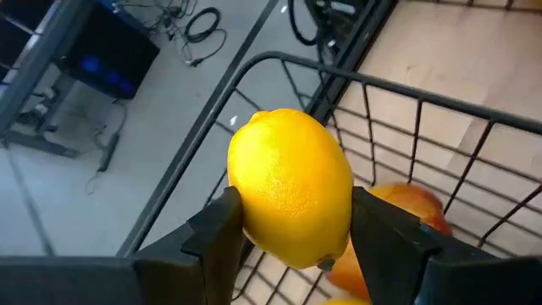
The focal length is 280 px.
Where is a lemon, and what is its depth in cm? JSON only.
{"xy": [289, 168], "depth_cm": 9.4}
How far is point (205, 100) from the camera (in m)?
1.69
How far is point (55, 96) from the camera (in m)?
2.12
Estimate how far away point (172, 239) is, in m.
0.07
